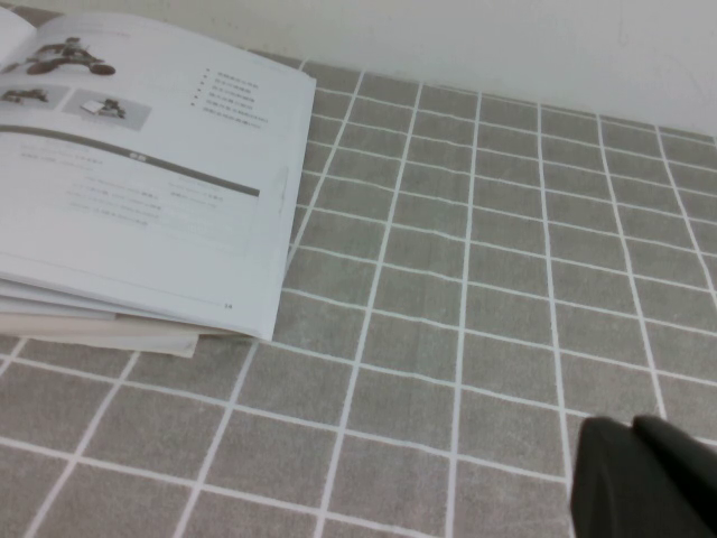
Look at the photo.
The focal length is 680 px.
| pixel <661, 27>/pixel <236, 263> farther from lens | Pixel <661, 27> |
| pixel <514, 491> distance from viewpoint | 28.5 cm |
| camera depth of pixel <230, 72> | 46.6 cm |
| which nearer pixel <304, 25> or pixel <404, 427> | Pixel <404, 427> |
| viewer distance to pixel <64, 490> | 25.5 cm |
